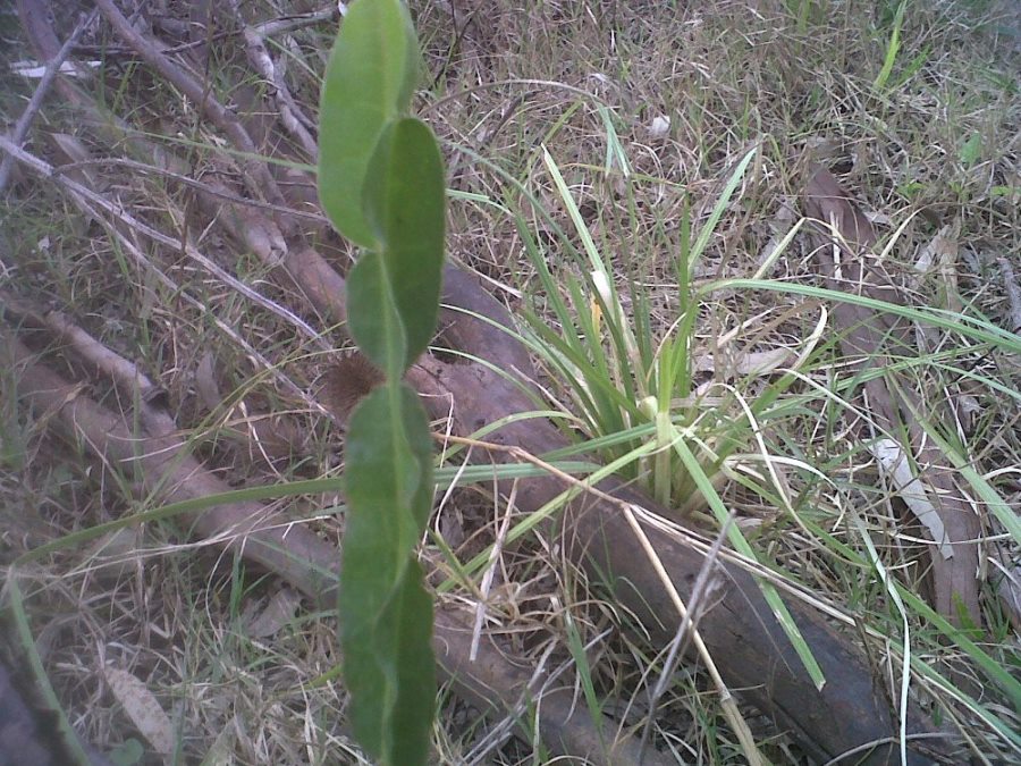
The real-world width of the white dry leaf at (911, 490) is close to 2.4 centimeters.
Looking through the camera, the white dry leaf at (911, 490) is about 95.5 centimeters away.
